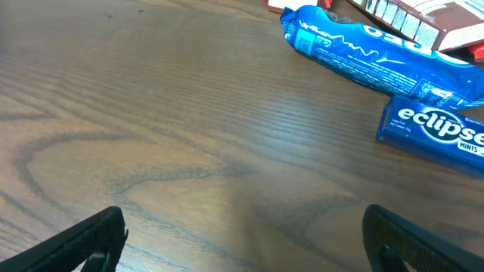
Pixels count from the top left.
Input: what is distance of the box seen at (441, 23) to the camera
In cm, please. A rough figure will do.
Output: ~20 cm
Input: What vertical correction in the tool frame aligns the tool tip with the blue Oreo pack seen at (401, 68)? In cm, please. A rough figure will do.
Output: up 4 cm
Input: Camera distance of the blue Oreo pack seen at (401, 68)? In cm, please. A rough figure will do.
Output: ~19 cm
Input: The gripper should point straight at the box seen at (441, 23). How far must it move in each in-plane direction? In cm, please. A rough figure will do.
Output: right 16 cm / up 7 cm
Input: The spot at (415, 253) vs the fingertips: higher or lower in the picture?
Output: lower
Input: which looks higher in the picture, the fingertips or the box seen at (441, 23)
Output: the box seen at (441, 23)
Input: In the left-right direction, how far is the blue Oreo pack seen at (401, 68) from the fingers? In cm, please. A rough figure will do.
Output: right 13 cm
